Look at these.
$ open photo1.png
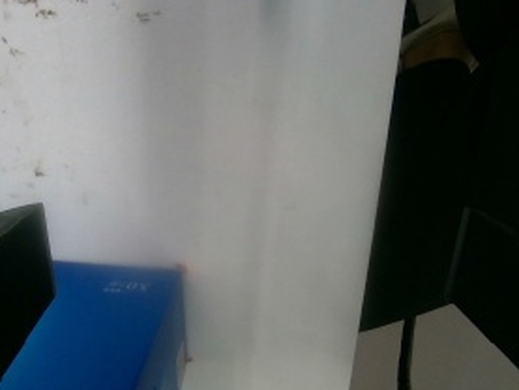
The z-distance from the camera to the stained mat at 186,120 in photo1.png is 11.2in.
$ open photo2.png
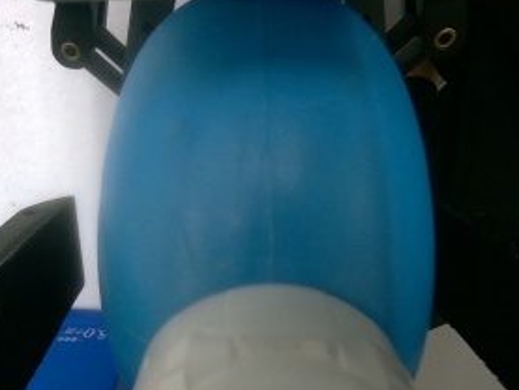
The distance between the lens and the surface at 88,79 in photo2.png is 9.6in.
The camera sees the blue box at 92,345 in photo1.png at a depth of 9.4in.
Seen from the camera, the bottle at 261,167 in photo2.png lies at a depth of 2.7in.
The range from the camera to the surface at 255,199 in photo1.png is 12.0in.
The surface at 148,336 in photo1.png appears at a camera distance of 9.9in.
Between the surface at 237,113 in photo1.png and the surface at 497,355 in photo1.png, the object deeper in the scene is the surface at 497,355 in photo1.png.
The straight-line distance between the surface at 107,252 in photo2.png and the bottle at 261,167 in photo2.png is 1.3in.
